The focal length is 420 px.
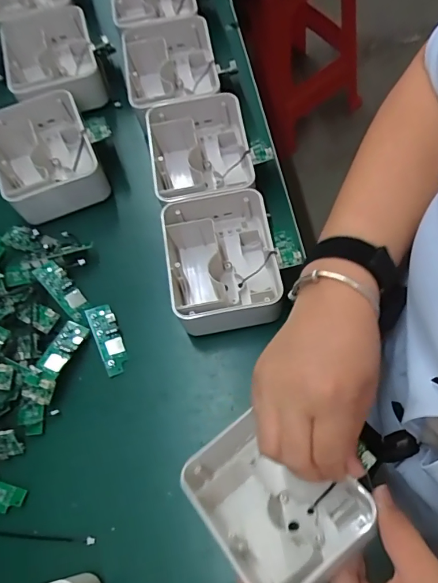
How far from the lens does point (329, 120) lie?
1.428 meters

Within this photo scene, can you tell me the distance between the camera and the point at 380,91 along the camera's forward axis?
58.23 inches

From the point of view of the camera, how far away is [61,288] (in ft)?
1.425

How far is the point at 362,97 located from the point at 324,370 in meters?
1.450

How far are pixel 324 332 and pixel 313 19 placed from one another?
131.2cm

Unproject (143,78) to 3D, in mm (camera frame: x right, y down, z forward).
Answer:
(-85, -248, 574)

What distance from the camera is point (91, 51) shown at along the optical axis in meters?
0.552

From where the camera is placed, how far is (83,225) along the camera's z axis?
48.4 centimetres

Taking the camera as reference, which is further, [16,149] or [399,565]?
[16,149]

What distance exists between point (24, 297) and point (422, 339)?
37.3 cm

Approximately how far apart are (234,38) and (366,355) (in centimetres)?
50.5

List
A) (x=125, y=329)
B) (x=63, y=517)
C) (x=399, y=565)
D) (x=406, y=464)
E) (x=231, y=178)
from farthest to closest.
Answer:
1. (x=231, y=178)
2. (x=125, y=329)
3. (x=63, y=517)
4. (x=406, y=464)
5. (x=399, y=565)

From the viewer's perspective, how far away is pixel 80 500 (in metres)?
0.350

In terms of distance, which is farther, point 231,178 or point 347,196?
point 231,178

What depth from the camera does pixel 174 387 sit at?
15.03 inches

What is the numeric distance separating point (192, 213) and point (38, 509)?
30.4 cm

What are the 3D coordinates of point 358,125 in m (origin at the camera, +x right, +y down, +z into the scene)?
(0.473, -0.539, 1.463)

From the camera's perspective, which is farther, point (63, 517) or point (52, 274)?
point (52, 274)

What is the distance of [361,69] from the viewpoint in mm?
1460

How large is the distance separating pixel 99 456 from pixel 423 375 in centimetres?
27.7

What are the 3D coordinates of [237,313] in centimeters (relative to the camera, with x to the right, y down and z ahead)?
(1.7, 2.2, 37.0)

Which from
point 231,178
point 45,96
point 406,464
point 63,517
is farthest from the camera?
point 45,96

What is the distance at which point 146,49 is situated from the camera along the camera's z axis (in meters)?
0.559
